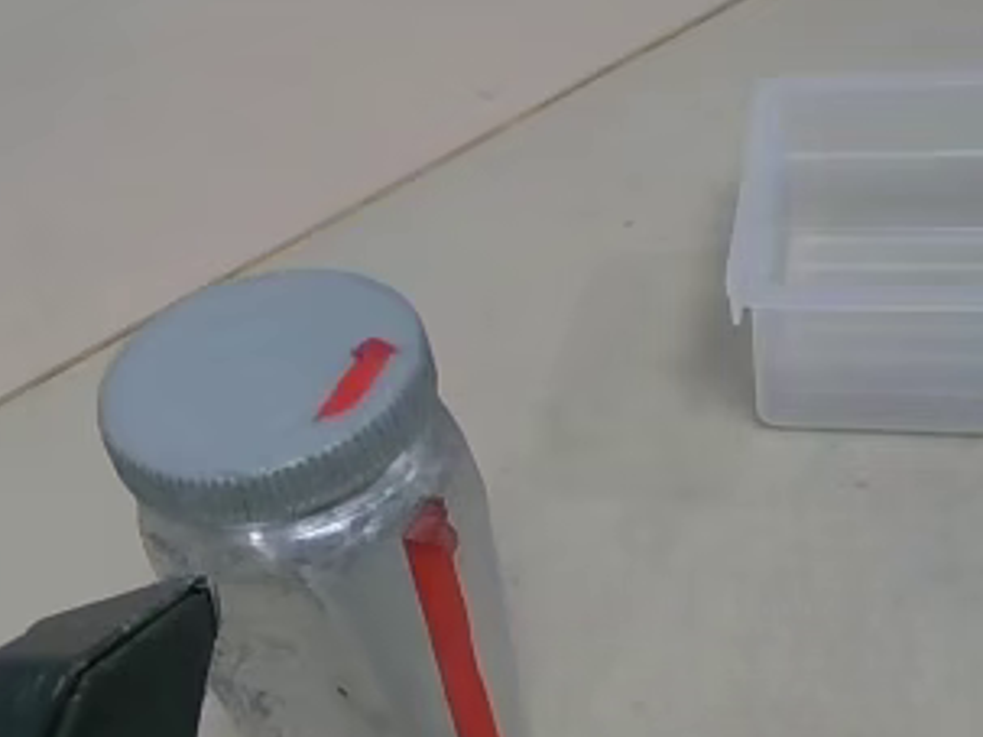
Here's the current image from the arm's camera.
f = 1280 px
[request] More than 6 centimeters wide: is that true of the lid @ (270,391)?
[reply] no
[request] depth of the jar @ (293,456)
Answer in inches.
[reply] 6.8 inches
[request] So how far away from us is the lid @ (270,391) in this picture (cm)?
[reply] 17.7 centimeters
